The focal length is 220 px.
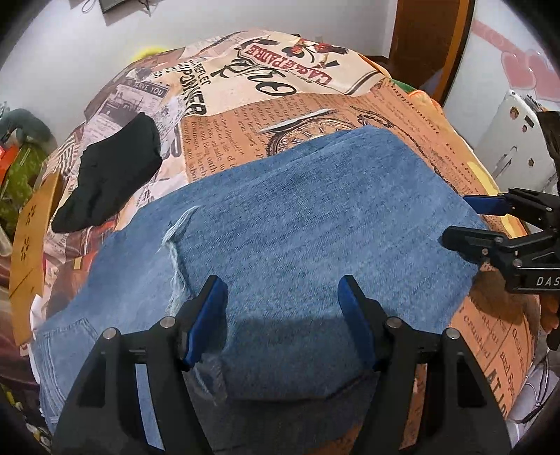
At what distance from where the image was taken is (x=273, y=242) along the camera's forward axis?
0.434 feet

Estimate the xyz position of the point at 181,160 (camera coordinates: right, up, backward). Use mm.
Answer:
(-117, 77, -224)

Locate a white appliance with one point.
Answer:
(518, 140)

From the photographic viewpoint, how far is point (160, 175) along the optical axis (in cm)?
21.0

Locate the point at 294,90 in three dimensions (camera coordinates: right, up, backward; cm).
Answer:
(2.0, 21.3, -29.2)

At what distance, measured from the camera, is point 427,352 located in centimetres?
5.5

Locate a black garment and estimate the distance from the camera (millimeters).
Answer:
[109, 182], 276 millimeters

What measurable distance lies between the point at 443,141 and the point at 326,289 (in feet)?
1.137

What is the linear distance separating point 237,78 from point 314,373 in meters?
0.403

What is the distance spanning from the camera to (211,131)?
0.825 feet

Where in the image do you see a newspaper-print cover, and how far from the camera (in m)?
(315, 105), 0.285 m

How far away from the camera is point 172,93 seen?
38.7 cm

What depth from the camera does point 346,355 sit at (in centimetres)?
9.2

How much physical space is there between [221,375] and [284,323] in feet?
0.151

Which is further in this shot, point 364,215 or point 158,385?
point 364,215

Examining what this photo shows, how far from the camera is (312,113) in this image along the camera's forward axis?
0.902 ft

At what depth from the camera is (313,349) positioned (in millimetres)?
97

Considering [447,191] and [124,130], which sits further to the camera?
[124,130]

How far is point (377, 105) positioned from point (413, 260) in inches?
12.63

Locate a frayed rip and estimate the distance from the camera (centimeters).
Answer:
(169,237), 13.2 centimeters

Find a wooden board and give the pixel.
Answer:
[32,242]

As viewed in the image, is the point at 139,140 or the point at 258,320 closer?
the point at 258,320
